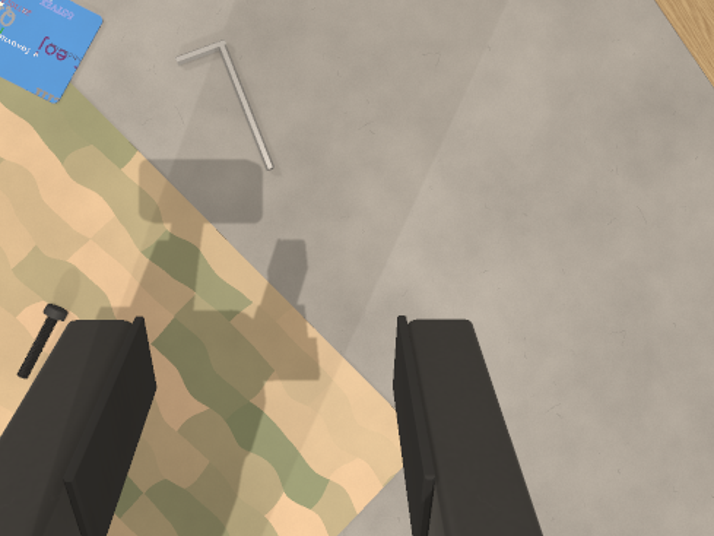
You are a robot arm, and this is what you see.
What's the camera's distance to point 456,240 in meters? 0.337 m from the camera.
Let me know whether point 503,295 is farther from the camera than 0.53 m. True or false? false
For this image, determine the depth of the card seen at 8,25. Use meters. The camera is 0.315 m from the card seen at 8,25.
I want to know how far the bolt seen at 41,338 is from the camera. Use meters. Depth: 0.308 m.
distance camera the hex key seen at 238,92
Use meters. 0.323 m.
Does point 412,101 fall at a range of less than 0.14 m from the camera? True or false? false
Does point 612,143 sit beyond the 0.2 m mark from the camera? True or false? true
